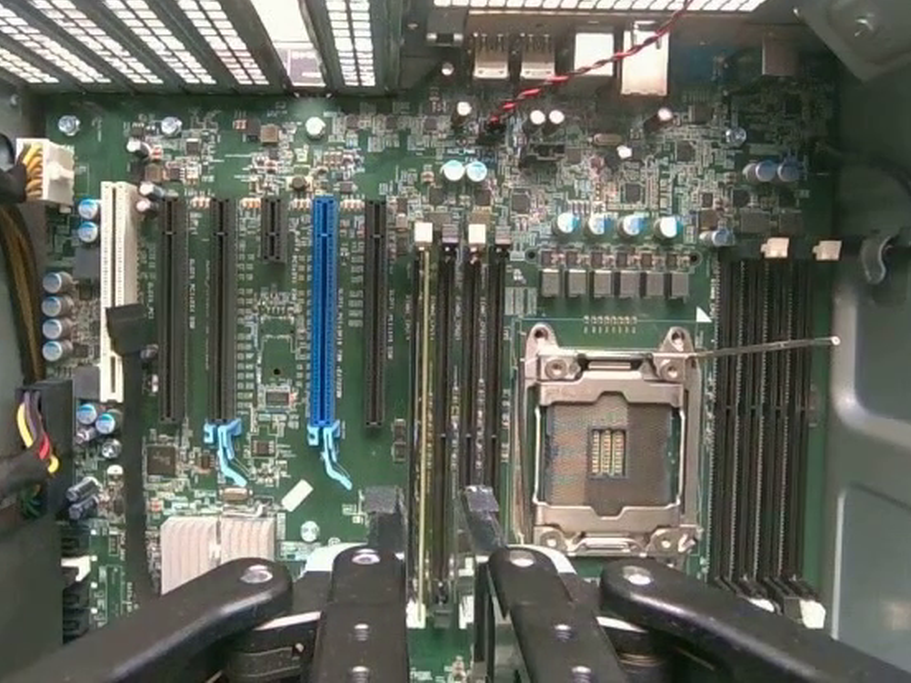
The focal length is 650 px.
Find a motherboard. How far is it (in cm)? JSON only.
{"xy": [423, 296], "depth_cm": 26.1}
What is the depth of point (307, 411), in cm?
26.5
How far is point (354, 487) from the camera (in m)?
0.27
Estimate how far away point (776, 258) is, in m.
0.25
